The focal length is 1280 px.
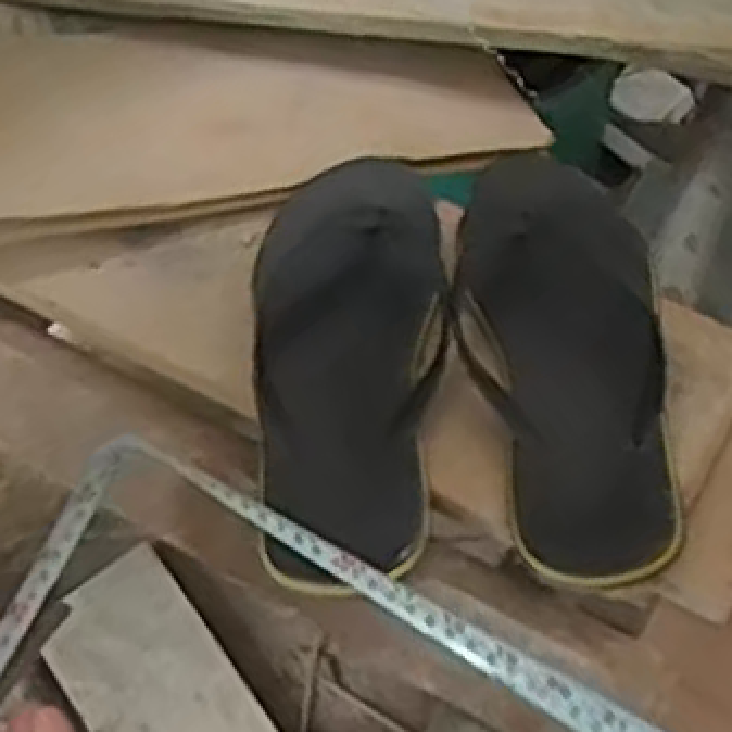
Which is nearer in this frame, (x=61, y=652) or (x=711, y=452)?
(x=711, y=452)

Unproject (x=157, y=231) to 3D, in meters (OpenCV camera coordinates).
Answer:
(-0.121, -0.080, 0.766)

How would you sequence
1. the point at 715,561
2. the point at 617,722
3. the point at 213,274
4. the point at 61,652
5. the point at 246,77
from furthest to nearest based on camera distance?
the point at 61,652, the point at 246,77, the point at 213,274, the point at 715,561, the point at 617,722

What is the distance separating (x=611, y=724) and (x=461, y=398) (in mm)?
206

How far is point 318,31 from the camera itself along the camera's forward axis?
0.842m

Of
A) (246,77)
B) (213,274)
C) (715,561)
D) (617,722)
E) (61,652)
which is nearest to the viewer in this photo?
(617,722)

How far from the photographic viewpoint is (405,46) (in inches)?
32.82

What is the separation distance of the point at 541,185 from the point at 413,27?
180mm

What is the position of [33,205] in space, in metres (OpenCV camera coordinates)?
(-0.186, -0.091, 0.740)

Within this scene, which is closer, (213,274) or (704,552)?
(704,552)

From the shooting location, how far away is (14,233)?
0.736 metres

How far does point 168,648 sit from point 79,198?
0.868 meters

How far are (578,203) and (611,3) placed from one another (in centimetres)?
17.0

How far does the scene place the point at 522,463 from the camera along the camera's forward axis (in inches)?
25.26

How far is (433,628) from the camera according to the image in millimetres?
540

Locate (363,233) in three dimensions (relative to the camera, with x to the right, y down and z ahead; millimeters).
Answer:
(-1, -73, 704)

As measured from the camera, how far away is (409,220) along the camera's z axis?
0.711 meters

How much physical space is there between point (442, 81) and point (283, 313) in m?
0.231

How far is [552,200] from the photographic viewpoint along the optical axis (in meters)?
0.688

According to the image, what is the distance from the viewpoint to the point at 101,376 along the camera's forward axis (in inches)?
28.73

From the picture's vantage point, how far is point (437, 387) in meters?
0.668

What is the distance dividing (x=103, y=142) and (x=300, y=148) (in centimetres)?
11.8

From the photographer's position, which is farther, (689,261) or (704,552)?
(689,261)
